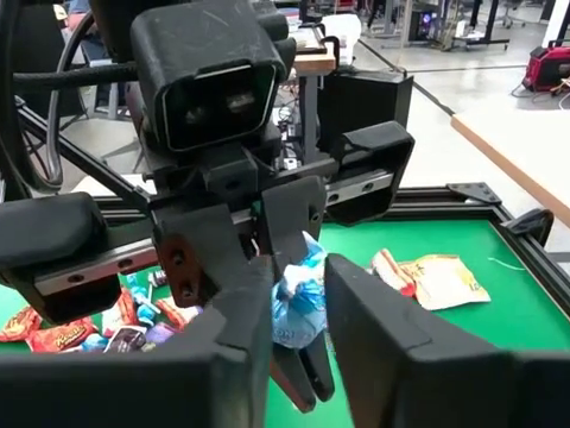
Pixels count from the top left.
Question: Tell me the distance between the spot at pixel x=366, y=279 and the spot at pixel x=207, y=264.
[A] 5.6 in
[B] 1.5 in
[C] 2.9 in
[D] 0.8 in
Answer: C

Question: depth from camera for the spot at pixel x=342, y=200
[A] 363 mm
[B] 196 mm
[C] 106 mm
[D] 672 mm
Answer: B

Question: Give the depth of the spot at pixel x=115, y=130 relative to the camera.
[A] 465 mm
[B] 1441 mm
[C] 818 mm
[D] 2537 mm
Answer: D

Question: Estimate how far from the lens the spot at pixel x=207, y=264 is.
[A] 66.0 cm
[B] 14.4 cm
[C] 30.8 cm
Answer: B

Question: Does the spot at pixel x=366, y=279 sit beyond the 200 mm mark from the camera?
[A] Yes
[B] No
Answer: B

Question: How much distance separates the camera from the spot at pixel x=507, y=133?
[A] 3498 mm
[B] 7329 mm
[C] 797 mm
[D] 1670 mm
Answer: C

